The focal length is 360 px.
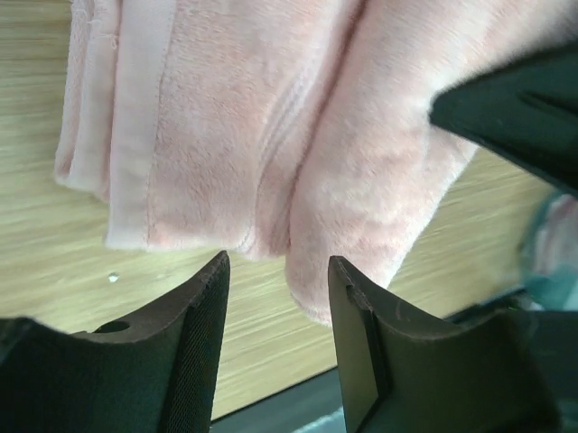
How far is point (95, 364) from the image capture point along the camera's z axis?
0.046m

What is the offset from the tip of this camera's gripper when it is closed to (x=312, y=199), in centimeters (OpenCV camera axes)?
(1.4, -2.7, 0.9)

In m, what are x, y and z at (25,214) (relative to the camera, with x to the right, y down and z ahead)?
(-0.116, -0.002, 0.154)

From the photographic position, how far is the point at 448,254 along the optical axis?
0.346 meters

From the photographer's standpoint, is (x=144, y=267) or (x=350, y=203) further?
(x=144, y=267)

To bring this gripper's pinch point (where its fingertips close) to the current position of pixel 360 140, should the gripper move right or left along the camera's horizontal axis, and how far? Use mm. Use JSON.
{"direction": "right", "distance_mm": 31}

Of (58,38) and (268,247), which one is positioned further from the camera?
(268,247)

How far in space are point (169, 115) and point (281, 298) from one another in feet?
0.550

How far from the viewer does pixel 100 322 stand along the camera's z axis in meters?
0.206

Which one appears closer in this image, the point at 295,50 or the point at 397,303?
the point at 397,303

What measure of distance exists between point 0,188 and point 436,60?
0.177 m

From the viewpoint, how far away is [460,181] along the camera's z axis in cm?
28.3

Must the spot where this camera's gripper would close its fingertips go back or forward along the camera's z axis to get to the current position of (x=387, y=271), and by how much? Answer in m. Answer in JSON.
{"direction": "forward", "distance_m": 0.025}

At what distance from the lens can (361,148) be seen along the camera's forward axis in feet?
0.453

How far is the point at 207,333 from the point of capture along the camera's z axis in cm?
9.9

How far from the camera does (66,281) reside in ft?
0.596

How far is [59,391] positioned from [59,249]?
6.14 inches

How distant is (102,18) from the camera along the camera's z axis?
122 mm

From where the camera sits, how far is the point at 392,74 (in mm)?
125

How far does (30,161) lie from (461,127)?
0.178 metres

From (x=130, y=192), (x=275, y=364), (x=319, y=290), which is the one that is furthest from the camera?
(x=275, y=364)

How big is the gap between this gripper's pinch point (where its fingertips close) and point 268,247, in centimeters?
3.6

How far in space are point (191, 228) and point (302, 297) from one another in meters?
0.065

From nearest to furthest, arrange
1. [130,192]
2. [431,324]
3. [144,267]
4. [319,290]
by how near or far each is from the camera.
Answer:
[431,324], [130,192], [319,290], [144,267]

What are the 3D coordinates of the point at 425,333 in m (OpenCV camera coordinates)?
(0.026, 0.022, 0.068)

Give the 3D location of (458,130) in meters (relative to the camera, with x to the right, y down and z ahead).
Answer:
(0.071, -0.037, 0.148)
